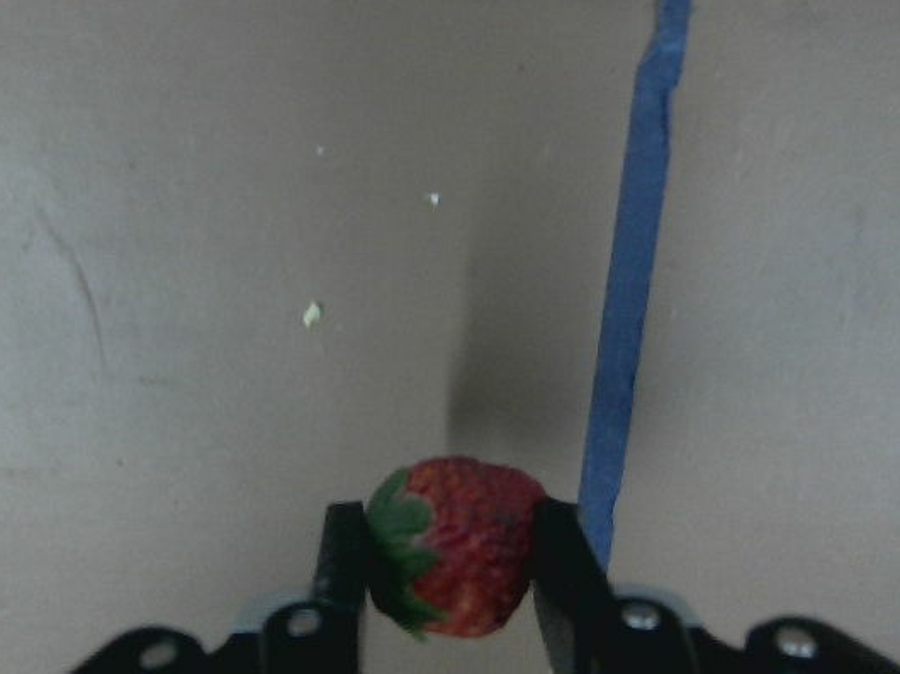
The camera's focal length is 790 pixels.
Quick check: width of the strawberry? About 29 millimeters.
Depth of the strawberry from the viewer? About 143 millimeters.
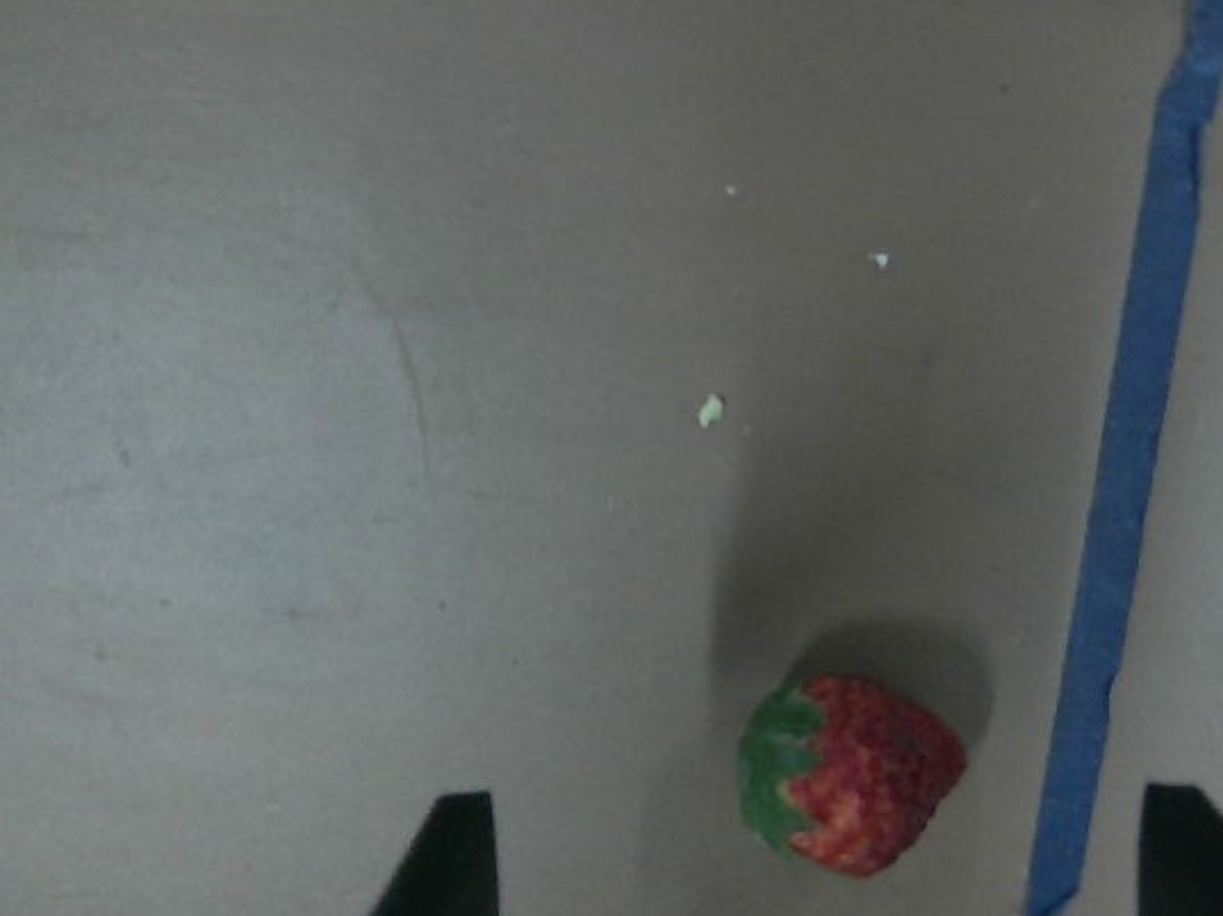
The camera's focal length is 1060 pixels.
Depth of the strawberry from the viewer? About 165 millimeters.
